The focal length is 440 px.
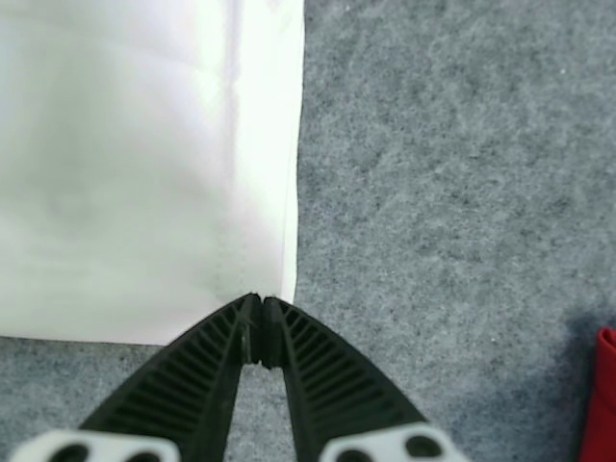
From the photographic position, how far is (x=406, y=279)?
0.451 ft

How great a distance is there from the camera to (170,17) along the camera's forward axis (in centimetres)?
13.0

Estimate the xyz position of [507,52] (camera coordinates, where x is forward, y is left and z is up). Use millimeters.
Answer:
(127, -60, 50)

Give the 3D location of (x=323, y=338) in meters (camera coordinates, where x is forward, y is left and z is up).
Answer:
(0.101, -0.005, -0.026)

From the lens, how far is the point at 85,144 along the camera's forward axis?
134 millimetres

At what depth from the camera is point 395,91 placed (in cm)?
12.7

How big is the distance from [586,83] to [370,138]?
0.216 feet

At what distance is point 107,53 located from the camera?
0.430 feet

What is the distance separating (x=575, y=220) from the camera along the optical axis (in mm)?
134

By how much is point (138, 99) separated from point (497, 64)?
0.11 meters

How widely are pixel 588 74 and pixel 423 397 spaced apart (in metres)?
0.11

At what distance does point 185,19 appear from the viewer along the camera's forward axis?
0.13 m

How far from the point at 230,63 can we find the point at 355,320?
0.291 feet

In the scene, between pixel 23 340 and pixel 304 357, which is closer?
pixel 304 357

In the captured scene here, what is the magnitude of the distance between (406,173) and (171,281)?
0.08m

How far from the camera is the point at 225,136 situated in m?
0.13

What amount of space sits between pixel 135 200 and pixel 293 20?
2.87 inches

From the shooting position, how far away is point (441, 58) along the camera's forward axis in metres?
0.13

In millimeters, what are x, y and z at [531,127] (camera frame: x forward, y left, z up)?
(129, -68, 29)

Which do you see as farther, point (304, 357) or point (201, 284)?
point (201, 284)
